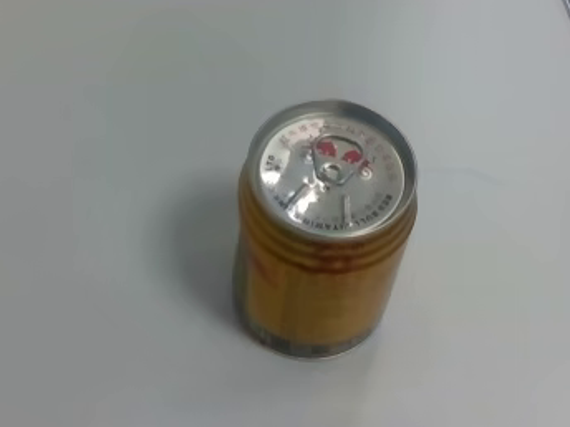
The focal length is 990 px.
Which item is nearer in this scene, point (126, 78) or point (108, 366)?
point (108, 366)

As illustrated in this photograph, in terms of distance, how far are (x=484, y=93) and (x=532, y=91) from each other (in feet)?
0.080

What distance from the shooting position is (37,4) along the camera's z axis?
0.505 m

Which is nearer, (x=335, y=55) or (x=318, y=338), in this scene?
(x=318, y=338)

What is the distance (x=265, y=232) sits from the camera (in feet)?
1.129

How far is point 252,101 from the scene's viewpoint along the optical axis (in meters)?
0.478

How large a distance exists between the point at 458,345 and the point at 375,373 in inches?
1.47

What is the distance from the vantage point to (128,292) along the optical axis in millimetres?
416

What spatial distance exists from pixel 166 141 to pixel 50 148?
5.3 cm

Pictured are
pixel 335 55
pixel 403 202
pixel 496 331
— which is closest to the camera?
pixel 403 202

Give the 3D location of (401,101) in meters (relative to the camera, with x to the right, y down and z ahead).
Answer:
(0.057, -0.055, 0.484)

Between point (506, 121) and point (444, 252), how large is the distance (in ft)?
0.276

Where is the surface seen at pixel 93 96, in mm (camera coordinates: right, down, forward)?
(-91, -56, 473)

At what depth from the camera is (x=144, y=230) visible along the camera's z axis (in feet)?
1.420

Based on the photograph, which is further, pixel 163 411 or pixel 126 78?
pixel 126 78

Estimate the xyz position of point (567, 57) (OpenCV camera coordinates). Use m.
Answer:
(0.144, -0.080, 0.508)

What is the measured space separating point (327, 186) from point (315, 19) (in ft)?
0.621

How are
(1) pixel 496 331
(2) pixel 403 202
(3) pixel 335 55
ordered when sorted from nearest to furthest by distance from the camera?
(2) pixel 403 202, (1) pixel 496 331, (3) pixel 335 55

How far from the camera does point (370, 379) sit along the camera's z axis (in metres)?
0.400

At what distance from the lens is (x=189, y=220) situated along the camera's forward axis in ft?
1.435

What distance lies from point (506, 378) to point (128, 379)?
150 mm

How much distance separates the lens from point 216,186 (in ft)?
1.473

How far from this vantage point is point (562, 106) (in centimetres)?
48.9
